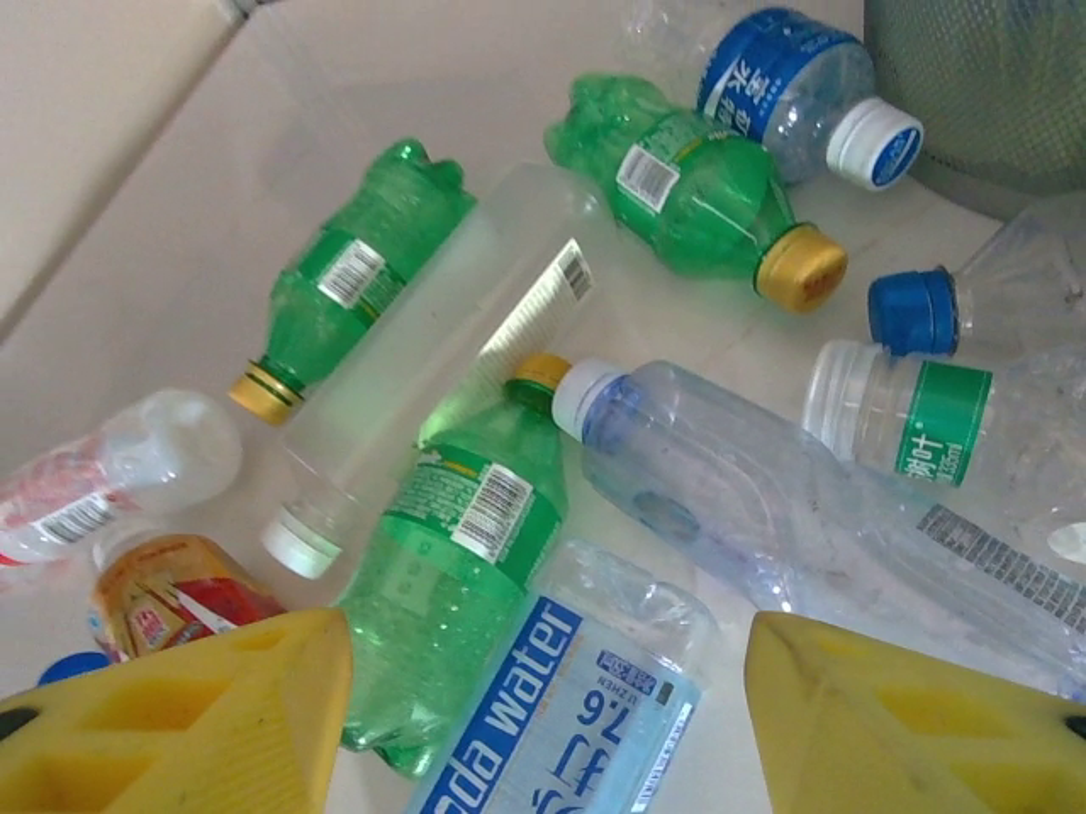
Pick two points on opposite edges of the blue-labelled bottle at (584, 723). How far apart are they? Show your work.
Actual span ≈ 5.6 cm
Edge pixels: (487, 671), (667, 767)
Span in the image = √((667 − 487)² + (767 − 671)²) = 204 px
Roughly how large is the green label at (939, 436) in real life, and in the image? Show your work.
Actual span ≈ 3.5 cm
Edge pixels: (928, 481), (958, 366)
Span in the image = √((958 − 928)² + (481 − 366)²) = 119 px
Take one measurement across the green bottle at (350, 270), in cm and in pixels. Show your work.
Actual span ≈ 15.5 cm
Edge pixels: (240, 404), (441, 161)
Span in the image = √((441 − 240)² + (404 − 161)²) = 315 px
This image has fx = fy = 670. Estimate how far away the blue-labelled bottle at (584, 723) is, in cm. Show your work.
Depth = focal length × actual span ÷ span in the image = 670 × 5.6 ÷ 204 = 18.4 cm
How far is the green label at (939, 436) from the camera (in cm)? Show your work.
Depth = focal length × actual span ÷ span in the image = 670 × 3.5 ÷ 119 = 19.7 cm
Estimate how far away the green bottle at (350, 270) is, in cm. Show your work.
Depth = focal length × actual span ÷ span in the image = 670 × 15.5 ÷ 315 = 33.0 cm
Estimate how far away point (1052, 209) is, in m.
0.206
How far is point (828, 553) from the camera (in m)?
0.184
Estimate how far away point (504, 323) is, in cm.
27.2
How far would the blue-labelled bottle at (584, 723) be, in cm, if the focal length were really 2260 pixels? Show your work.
Depth = focal length × actual span ÷ span in the image = 2260 × 5.6 ÷ 204 = 62.0 cm
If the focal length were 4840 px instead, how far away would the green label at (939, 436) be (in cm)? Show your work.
Depth = focal length × actual span ÷ span in the image = 4840 × 3.5 ÷ 119 = 142.4 cm
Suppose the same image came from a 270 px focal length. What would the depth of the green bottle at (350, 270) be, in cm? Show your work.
Depth = focal length × actual span ÷ span in the image = 270 × 15.5 ÷ 315 = 13.3 cm
